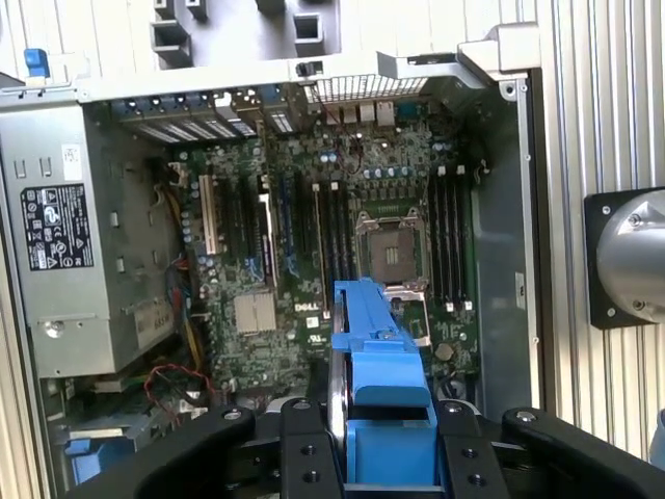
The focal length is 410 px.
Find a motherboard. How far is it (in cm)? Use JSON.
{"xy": [292, 213], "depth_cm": 46.1}
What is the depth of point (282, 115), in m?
0.38
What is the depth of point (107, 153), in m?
0.34
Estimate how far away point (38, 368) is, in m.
0.33
